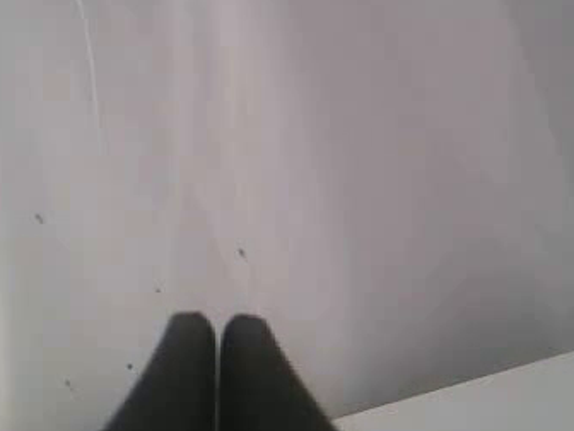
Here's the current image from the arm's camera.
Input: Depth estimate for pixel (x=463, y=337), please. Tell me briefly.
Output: Estimated at 0.827 m.
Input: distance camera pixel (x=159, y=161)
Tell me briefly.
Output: Estimated at 0.835 m.
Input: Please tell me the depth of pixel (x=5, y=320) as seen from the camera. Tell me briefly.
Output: Roughly 0.886 m from the viewpoint.
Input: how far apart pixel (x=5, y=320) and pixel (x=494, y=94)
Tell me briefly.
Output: Roughly 0.547 m.
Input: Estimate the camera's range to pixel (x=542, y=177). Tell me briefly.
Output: It's roughly 0.799 m from the lens.
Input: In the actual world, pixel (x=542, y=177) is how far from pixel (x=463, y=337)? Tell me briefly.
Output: Roughly 0.167 m in a straight line.
